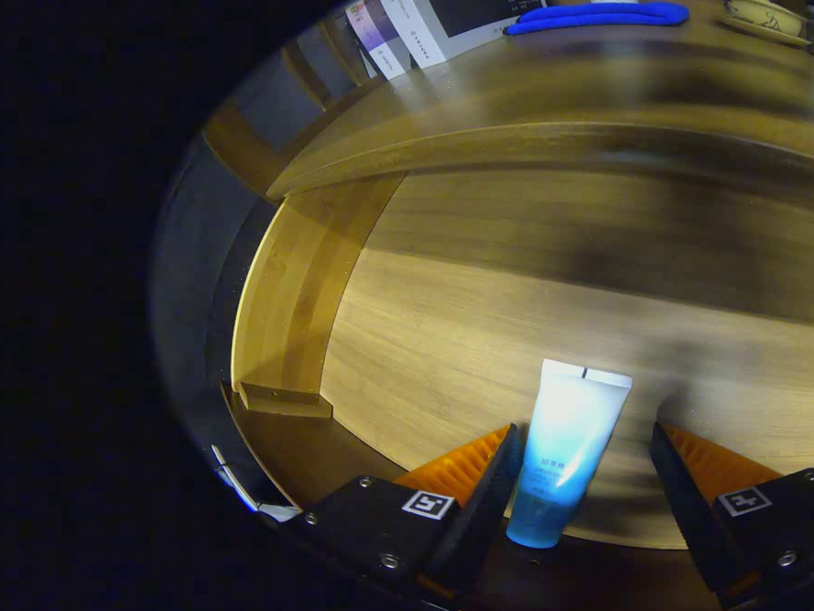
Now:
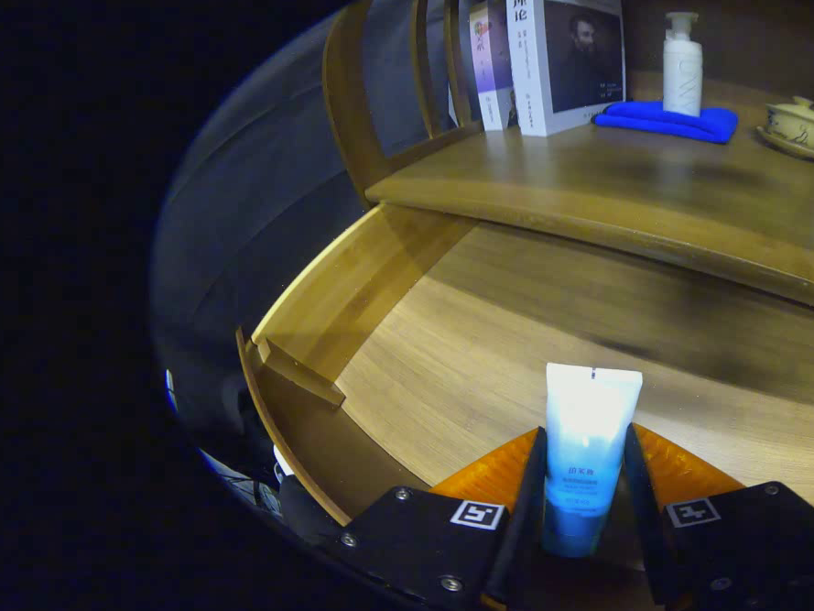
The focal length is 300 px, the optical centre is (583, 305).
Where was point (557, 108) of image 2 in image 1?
[452, 33]
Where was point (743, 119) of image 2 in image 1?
[695, 11]
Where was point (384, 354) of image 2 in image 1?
[346, 349]
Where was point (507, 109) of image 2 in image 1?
[405, 53]
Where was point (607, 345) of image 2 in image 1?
[575, 281]
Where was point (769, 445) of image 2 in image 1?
[798, 389]
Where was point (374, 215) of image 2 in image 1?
[282, 212]
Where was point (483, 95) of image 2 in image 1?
[375, 51]
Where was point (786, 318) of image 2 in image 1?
[798, 221]
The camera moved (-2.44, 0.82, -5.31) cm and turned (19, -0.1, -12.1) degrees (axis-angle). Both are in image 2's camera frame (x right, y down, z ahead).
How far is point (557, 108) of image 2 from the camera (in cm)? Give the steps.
Same point in image 1: (452, 33)
Lens distortion: too large to triangulate
Depth ≈ 23.1 cm
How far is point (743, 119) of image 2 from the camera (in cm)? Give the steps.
Same point in image 1: (695, 11)
Lens distortion: too large to triangulate
Depth ≈ 29.4 cm
